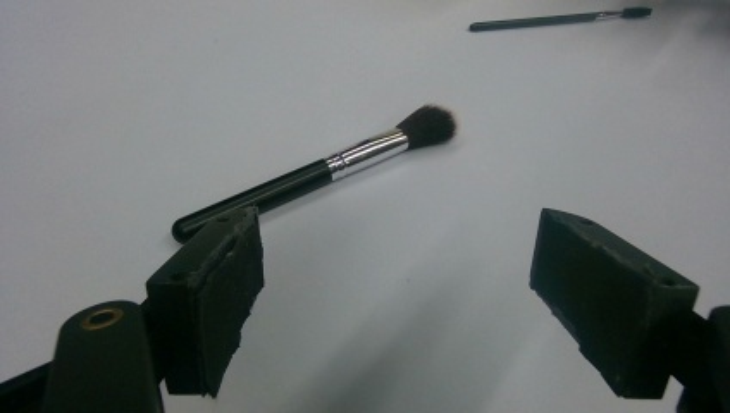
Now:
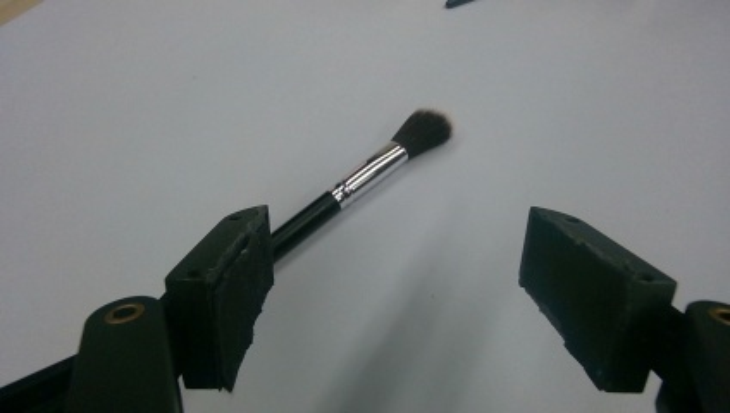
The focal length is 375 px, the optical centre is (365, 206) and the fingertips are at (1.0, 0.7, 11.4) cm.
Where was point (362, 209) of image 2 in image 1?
[356, 185]
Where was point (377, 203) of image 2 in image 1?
[374, 186]
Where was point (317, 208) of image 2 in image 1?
[306, 172]
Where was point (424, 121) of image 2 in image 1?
[430, 114]
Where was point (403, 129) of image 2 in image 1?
[409, 119]
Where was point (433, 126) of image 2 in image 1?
[438, 121]
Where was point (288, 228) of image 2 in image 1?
[271, 185]
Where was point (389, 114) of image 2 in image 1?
[395, 107]
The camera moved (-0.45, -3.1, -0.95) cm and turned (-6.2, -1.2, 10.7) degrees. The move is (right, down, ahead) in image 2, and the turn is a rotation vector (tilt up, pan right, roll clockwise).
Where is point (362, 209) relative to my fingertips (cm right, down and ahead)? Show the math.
In image 1: (356, 185)
Lens distortion: small
With the camera's turn undone = (356, 185) rotated by (6.2, 1.2, -10.7) degrees = (356, 145)
Shift in y = 145 − 209 = -64 px
Pixels from centre = 145 − 206 = -61 px
Depth = (focal length × move down − pixels from centre × move ahead) ÷ shift = (375 × (-3.1) − (-61) × (-0.95)) ÷ (-64) = (-1162.5 − 57.95) ÷ (-64) = -1220.45 ÷ (-64) = 19.1 cm
Right of the camera = (x − centre x) × depth ÷ focal length = (362 − 365) × 19.1 ÷ 375 = -0.2 cm
Down from the camera = (y − centre y) × depth ÷ focal length = (209 − 206) × 19.1 ÷ 375 = 0.2 cm
Offset = (right, down, depth) − fingertips = (-0.2, 0.2, 19.1) − (1.0, 0.7, 11.4) = (-1.2, -0.5, 7.7) cm
Between the fingers? no
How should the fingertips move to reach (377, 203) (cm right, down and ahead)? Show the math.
In image 1: (374, 186)
Lens distortion: small
With the camera's turn undone = (374, 186) rotated by (6.2, 1.2, -10.7) degrees = (374, 143)
Shift in y = 143 − 203 = -60 px
Pixels from centre = 143 − 206 = -63 px
Depth = (focal length × move down − pixels from centre × move ahead) ÷ shift = (375 × (-3.1) − (-63) × (-0.95)) ÷ (-60) = (-1162.5 − 59.85) ÷ (-60) = -1222.35 ÷ (-60) = 20.4 cm
Right of the camera = (x − centre x) × depth ÷ focal length = (377 − 365) × 20.4 ÷ 375 = 0.7 cm
Down from the camera = (y − centre y) × depth ÷ focal length = (203 − 206) × 20.4 ÷ 375 = -0.2 cm
Offset = (right, down, depth) − fingertips = (0.7, -0.2, 20.4) − (1.0, 0.7, 11.4) = (-0.3, -0.9, 9.0) cm
Between the fingers? no
